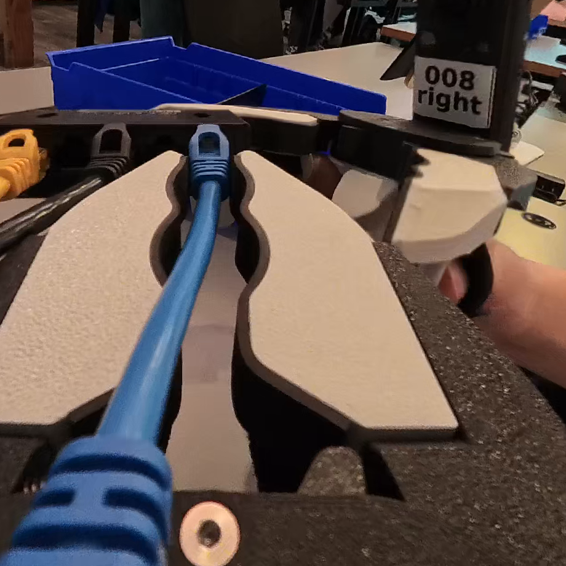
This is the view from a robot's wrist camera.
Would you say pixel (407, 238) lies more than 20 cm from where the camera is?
no
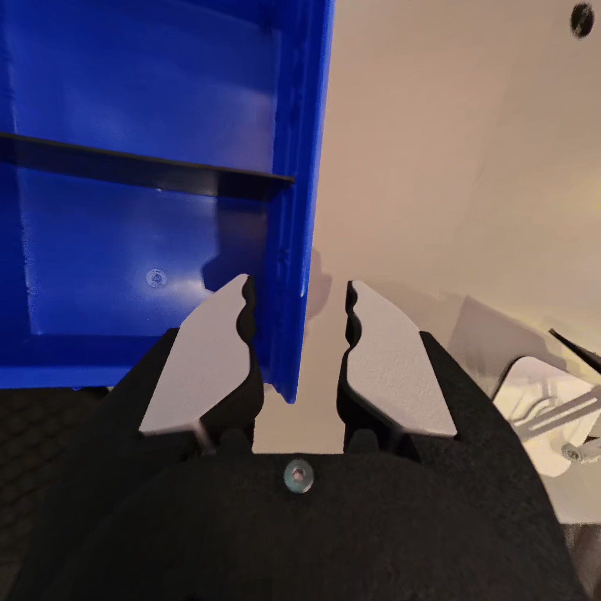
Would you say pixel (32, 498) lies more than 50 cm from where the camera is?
no
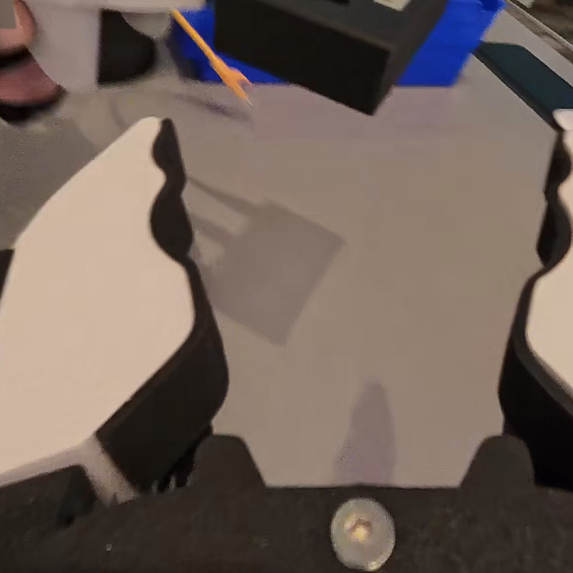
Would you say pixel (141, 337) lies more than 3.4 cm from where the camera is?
yes
